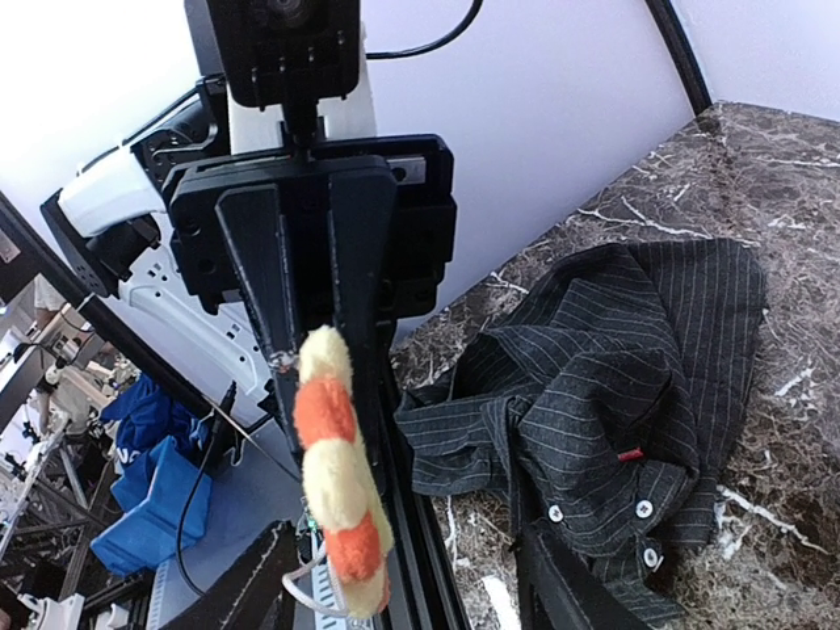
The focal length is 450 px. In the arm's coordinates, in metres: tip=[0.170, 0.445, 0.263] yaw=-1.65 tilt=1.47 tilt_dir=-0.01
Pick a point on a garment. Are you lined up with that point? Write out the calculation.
Garment: pixel (622, 357)
Going straight down, the gripper lands at: (409, 543)
Error right in the picture ≈ 0.072 m
Error up in the picture ≈ 0.133 m
Picture right, in the arm's axes = (cos(yaw), sin(yaw)) = (cos(-1.65), sin(-1.65)) = (-0.079, -0.997)
Picture up, in the arm's axes = (-sin(yaw), cos(yaw)) = (0.997, -0.079)
Move = error right × picture right + error up × picture up = 0.072 × (-0.079, -0.997) + 0.133 × (0.997, -0.079) = (0.127, -0.082) m
Goal = tip + move = (0.170, 0.445) + (0.127, -0.082) = (0.297, 0.363) m
Distance to move = √(0.127² + (-0.082)²) = 0.151 m
Lined up (within 0.02 m)? 0.151 ≥ 0.02, so no
